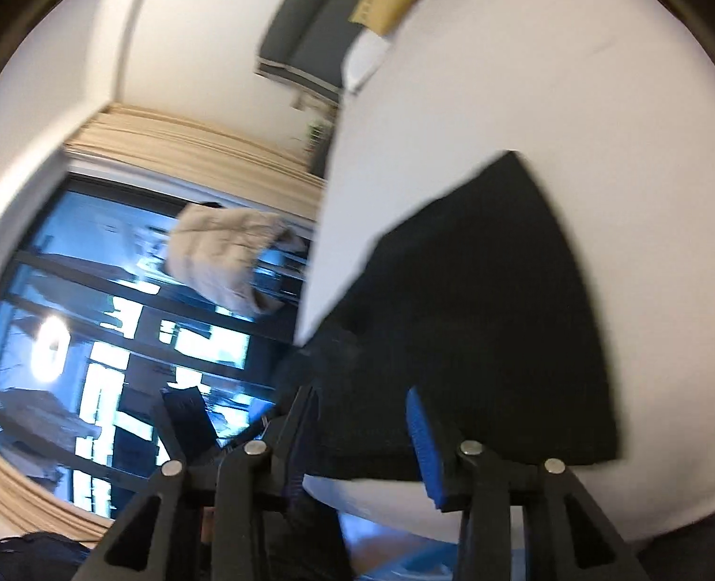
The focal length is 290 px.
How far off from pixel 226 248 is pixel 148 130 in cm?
141.9

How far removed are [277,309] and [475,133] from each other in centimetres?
149.2

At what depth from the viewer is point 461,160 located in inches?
11.83

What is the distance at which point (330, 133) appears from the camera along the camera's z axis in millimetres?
1756

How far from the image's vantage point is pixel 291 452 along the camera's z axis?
0.077 meters

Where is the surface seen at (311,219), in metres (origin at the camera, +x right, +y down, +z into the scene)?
(-0.297, -0.469, 1.864)

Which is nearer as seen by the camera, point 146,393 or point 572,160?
point 572,160

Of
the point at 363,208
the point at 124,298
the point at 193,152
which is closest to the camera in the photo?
the point at 363,208

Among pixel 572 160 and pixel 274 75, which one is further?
pixel 274 75

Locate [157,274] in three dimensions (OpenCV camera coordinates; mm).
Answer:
(-1917, -196, 2344)

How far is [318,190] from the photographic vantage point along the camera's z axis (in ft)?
6.406

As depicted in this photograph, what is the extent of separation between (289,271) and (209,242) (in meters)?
0.450

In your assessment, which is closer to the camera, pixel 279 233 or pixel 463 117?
pixel 463 117

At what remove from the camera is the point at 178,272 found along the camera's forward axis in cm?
122.8

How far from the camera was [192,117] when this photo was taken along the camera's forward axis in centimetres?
181.3

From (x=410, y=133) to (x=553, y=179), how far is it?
1.106 ft

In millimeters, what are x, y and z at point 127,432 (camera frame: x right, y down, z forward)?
(-2025, 1178, 1740)

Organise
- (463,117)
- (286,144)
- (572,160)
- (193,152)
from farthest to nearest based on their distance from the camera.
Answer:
(286,144)
(193,152)
(463,117)
(572,160)

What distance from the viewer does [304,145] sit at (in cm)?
213.0

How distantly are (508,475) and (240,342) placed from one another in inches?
65.58

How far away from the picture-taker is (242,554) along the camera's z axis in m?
0.036

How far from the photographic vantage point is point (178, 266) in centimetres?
121.6

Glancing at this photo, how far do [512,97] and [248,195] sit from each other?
5.772ft
